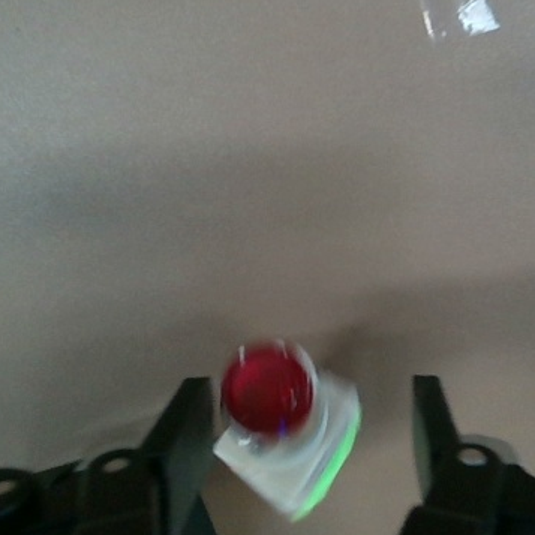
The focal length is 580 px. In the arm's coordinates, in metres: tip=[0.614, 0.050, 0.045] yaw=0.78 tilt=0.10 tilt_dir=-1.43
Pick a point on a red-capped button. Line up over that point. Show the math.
Red-capped button: pixel (268, 393)
Going straight down, the gripper lands at: (315, 392)
Offset right in the image ≈ -0.012 m
Offset up in the image ≈ 0.002 m
Image right, in the arm's axes = (cos(yaw), sin(yaw)) = (cos(0.78), sin(0.78)) = (0.711, 0.703)
Image up, in the arm's axes = (-sin(yaw), cos(yaw)) = (-0.703, 0.711)
Move = offset right × image right + offset up × image up = -0.012 × (0.711, 0.703) + 0.002 × (-0.703, 0.711) = (-0.010, -0.007) m
Goal = tip + move = (0.614, 0.050) + (-0.010, -0.007) = (0.604, 0.043) m
Length of the move = √((-0.010)² + (-0.007)²) = 0.012 m
Lined up to begin with (within 0.02 m)? 0.012 < 0.02, so yes
